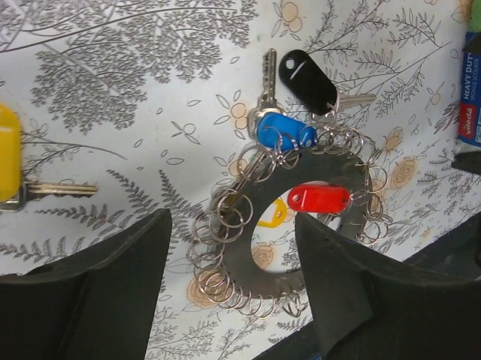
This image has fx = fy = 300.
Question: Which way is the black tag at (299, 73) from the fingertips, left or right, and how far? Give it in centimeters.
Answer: right 4.0 cm

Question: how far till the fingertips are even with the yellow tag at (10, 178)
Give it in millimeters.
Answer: approx. 10 mm

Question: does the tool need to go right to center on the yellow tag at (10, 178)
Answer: no

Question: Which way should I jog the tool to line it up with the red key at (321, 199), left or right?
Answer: right

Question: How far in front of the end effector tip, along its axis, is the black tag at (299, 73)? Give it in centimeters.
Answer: approx. 8.3 cm

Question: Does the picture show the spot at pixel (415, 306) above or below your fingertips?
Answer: below

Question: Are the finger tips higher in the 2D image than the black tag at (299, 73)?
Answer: no

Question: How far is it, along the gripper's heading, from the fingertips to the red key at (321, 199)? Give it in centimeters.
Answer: approx. 5.0 cm

